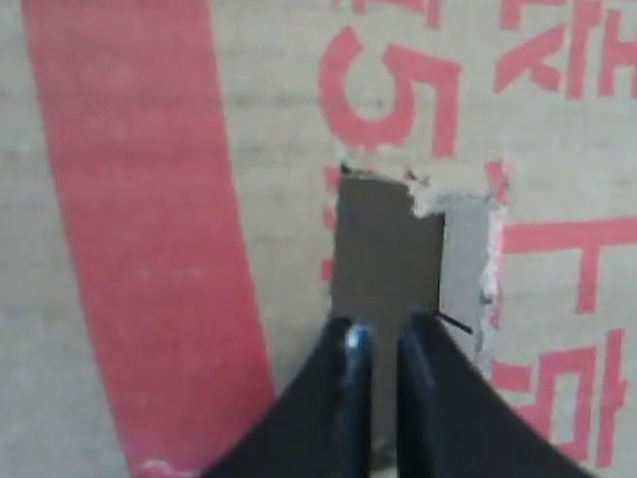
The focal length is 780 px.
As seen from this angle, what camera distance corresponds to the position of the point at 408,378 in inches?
3.95

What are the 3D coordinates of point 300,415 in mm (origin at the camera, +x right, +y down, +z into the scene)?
(-2, 19, 87)

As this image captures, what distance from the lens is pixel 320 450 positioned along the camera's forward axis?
0.258 feet

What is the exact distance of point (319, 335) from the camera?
0.124 m

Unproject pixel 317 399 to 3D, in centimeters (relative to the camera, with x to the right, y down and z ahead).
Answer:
(0.0, 1.8, 9.0)

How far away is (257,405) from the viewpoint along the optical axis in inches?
4.78

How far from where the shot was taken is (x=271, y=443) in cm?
8.1

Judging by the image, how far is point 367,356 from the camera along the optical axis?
10.3 cm

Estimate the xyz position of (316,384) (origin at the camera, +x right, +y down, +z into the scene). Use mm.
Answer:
(0, 17, 94)

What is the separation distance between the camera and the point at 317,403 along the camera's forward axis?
90mm

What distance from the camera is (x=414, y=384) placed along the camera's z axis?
0.096 meters

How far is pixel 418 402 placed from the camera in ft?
0.306
